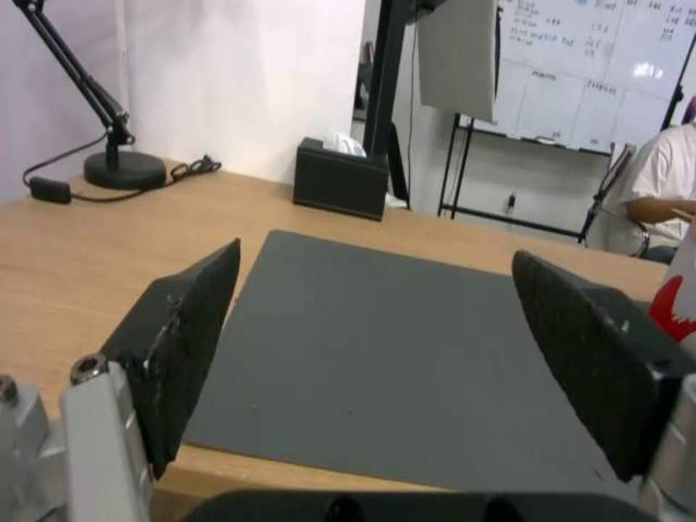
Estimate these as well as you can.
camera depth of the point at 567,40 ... 2.66 metres.
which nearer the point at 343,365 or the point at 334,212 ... The point at 343,365.
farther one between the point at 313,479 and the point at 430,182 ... The point at 430,182.
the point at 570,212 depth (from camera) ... 3.23 metres.
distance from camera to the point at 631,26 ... 2.61 metres.
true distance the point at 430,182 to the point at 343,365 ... 2.95 metres.
